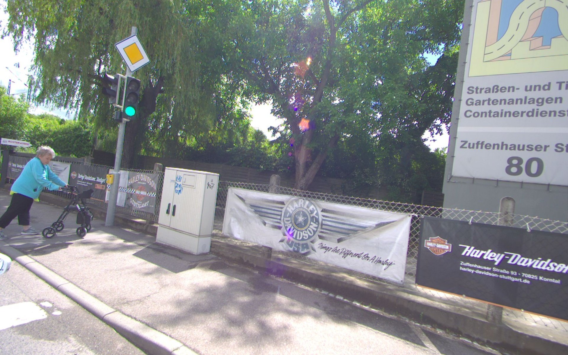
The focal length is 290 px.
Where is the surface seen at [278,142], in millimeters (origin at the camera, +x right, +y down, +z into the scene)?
(-415, -2507, 17682)

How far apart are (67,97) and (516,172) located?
57.8 ft

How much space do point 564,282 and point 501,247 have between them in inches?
21.3

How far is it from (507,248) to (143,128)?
753 inches

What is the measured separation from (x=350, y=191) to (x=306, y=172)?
2549 millimetres

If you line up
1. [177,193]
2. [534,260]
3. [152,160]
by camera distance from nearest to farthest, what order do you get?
1. [534,260]
2. [177,193]
3. [152,160]

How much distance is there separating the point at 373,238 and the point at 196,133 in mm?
13926

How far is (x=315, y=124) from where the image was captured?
48.9 ft

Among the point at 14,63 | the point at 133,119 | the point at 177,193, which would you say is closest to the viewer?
the point at 177,193

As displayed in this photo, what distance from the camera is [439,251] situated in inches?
131

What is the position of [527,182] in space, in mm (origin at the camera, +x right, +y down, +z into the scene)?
(5837, -64, 7042)

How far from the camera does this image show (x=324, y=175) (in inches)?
615

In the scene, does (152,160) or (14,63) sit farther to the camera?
(152,160)

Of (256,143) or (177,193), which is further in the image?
(256,143)

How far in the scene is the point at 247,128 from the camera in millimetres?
21253

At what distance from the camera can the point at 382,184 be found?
1479 centimetres

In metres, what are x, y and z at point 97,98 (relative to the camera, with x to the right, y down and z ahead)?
(-9.49, -4.23, 14.77)

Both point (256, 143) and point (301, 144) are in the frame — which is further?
point (256, 143)

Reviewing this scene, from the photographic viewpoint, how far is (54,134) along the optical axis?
28521mm

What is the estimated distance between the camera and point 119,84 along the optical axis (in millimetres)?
6162

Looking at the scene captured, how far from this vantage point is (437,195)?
14.0 m

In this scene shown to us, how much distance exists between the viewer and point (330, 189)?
51.0ft

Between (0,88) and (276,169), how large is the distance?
25875mm
